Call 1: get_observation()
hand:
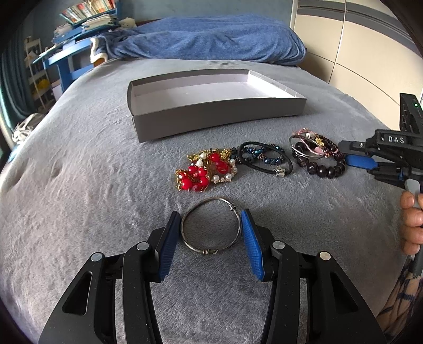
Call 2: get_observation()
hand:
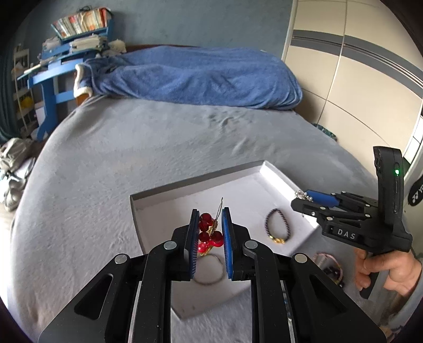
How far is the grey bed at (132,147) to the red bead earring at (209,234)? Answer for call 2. Roughly 13.6 inches
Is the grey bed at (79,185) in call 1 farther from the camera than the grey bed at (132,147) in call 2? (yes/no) No
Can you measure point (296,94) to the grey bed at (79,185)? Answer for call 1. Roughly 14.8 inches
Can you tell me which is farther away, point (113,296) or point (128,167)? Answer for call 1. Point (128,167)
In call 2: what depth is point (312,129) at Roughly 30.6 inches
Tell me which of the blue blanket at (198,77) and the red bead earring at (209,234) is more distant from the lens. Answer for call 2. The blue blanket
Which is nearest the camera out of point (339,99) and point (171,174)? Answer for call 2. Point (171,174)
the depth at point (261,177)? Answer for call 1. Roughly 6.0 inches
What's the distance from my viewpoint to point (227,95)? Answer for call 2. Roughly 32.5 inches
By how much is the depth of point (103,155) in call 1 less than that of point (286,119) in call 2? 25.7 inches
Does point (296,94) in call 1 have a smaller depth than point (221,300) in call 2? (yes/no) No
